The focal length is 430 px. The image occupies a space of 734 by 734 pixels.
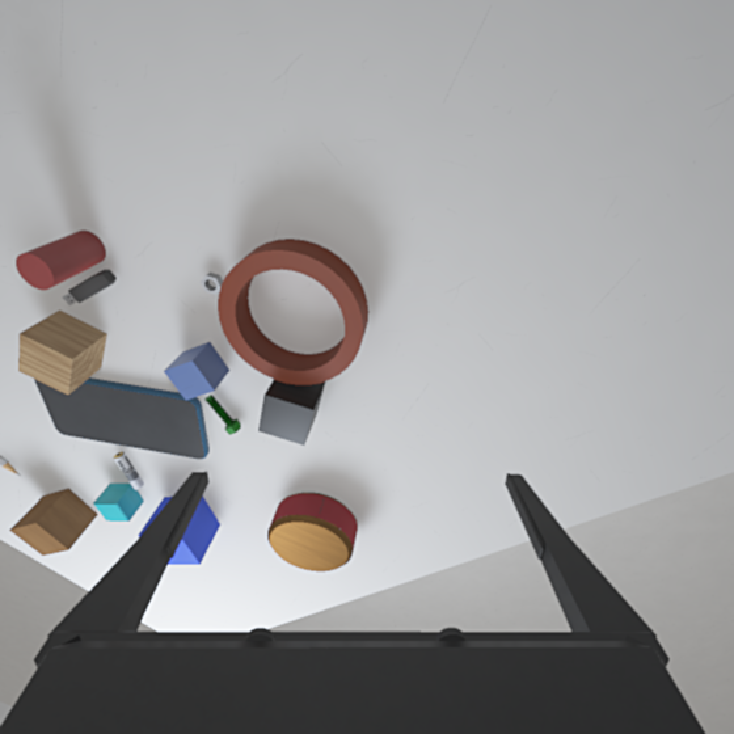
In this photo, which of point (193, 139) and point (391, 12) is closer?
point (391, 12)

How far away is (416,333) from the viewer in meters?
0.30

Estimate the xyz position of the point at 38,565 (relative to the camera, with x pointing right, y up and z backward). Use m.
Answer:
(-1.483, -0.897, -1.930)

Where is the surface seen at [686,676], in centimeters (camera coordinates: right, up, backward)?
(119.6, -116.2, -160.2)

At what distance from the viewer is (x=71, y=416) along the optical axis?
0.40 m

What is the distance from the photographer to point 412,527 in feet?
1.39

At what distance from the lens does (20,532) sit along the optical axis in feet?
1.49

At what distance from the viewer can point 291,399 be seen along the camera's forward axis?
1.022 feet

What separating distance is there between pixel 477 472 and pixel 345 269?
210 millimetres

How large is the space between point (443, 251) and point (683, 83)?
0.14m

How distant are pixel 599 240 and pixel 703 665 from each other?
2.04m

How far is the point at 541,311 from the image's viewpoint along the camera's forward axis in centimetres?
28.0

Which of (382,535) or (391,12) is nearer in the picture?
(391,12)

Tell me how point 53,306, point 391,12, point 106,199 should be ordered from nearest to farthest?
point 391,12, point 106,199, point 53,306

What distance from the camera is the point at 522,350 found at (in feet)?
0.98

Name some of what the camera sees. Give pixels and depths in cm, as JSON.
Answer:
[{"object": "block", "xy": [197, 371], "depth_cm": 31.7}, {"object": "nut", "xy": [209, 286], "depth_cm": 30.5}, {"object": "bolt", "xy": [223, 416], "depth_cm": 36.6}, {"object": "cylinder", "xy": [60, 260], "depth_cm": 27.0}, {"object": "plug", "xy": [89, 287], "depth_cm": 31.0}]

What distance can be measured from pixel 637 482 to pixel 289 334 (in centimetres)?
30.3

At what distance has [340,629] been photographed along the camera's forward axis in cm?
182.0
